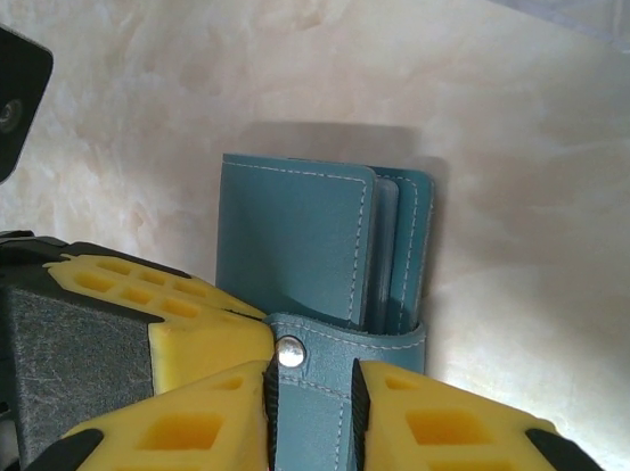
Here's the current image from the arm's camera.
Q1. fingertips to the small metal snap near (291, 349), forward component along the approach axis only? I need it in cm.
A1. Roughly 3.1 cm.

